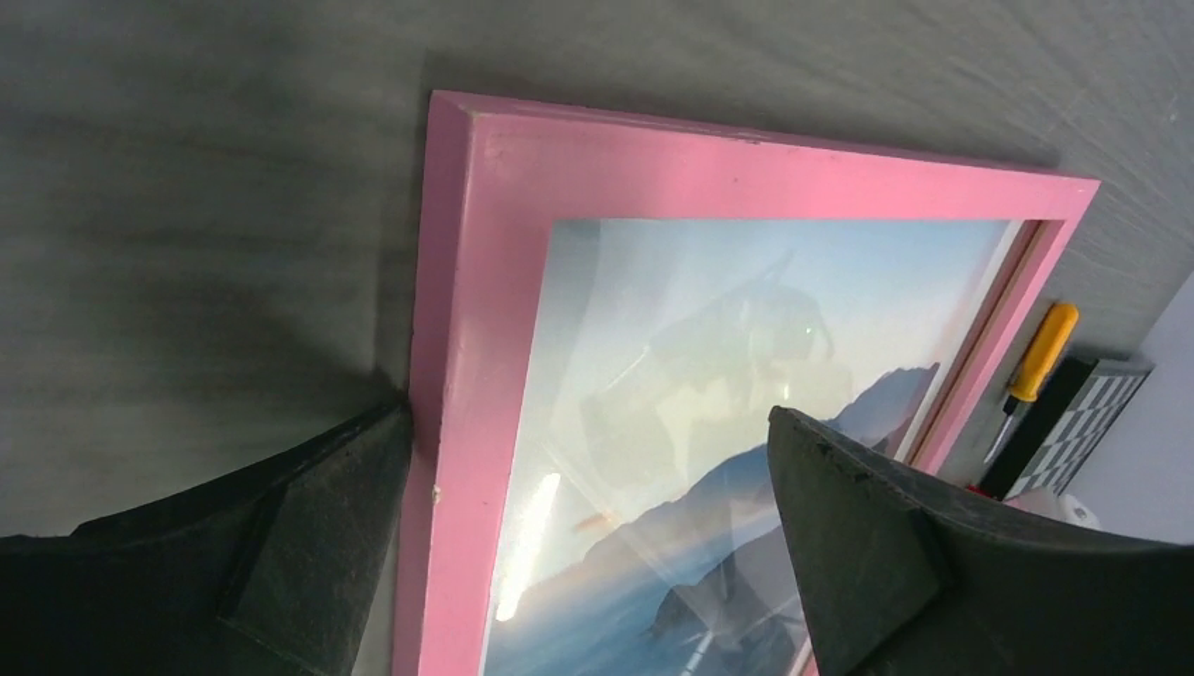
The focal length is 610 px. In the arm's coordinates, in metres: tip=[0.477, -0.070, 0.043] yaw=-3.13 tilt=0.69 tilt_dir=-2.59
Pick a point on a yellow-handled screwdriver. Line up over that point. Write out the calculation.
Yellow-handled screwdriver: at (1059, 323)
Going straight down, the gripper lands at: (548, 381)
Error right in the picture: about 0.402 m
Error up in the picture: about -0.110 m, ignoring height (the point only appears above the landing spot because of the viewpoint)
Picture right, in the arm's axes = (cos(yaw), sin(yaw)) = (cos(-3.13), sin(-3.13)) = (-1.000, -0.012)
Picture up, in the arm's axes = (-sin(yaw), cos(yaw)) = (0.012, -1.000)
Move = error right * picture right + error up * picture up = 0.402 * (-1.000, -0.012) + (-0.110) * (0.012, -1.000) = (-0.403, 0.105) m
Target = tip + move = (0.477, -0.070) + (-0.403, 0.105) = (0.074, 0.035) m
Distance to move = sqrt((-0.403)^2 + 0.105^2) = 0.416 m
Lined up before the move (within 0.02 m)? 0.416 >= 0.02, so no
